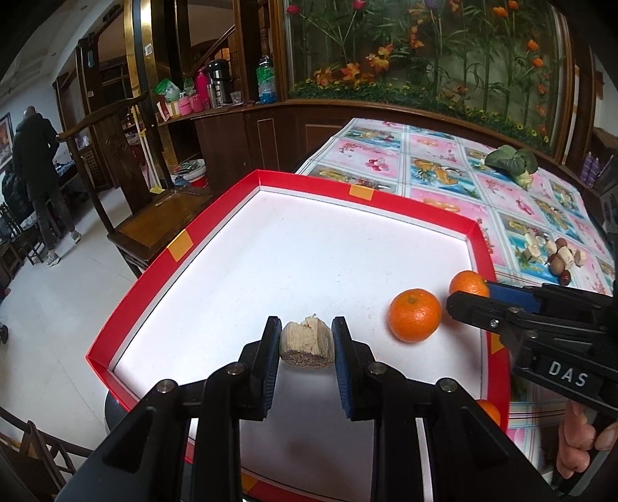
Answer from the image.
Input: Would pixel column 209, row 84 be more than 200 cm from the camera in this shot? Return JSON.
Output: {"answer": false}
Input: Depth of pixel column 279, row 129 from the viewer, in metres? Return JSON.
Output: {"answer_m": 1.274}
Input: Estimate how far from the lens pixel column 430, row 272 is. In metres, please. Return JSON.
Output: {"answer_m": 0.185}
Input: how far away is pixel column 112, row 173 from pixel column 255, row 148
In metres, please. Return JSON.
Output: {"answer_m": 0.864}
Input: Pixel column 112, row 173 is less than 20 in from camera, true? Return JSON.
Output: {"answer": false}
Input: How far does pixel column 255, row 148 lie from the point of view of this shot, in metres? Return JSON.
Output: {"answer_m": 1.315}
